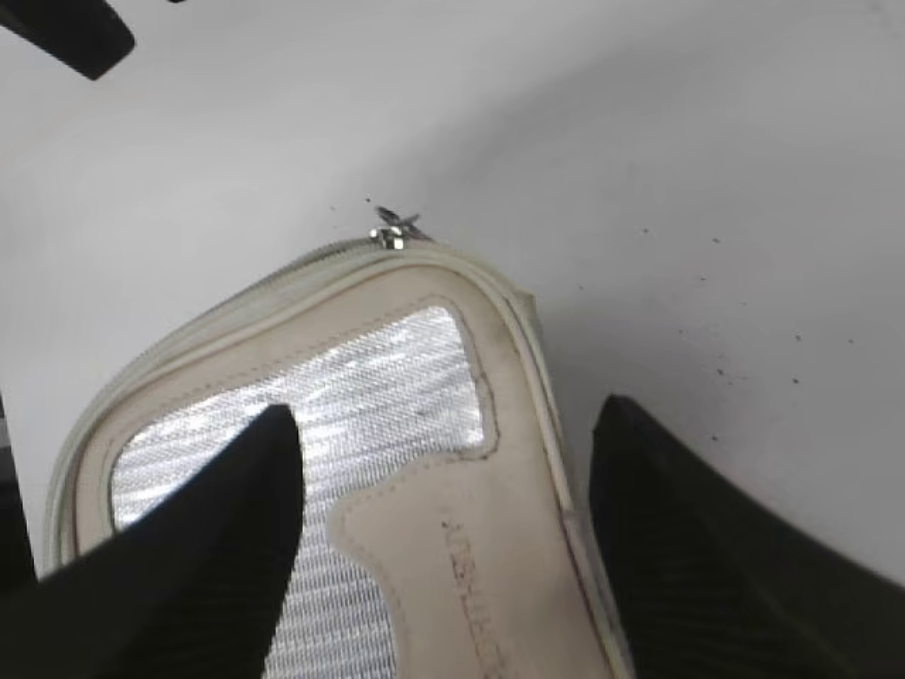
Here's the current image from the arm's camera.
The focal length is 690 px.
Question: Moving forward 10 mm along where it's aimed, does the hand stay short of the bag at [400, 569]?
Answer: Yes

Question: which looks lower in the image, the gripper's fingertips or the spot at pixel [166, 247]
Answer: The gripper's fingertips

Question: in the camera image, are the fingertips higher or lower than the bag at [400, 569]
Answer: Higher

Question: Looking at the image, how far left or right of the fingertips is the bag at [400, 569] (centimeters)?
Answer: Left 1.1 cm

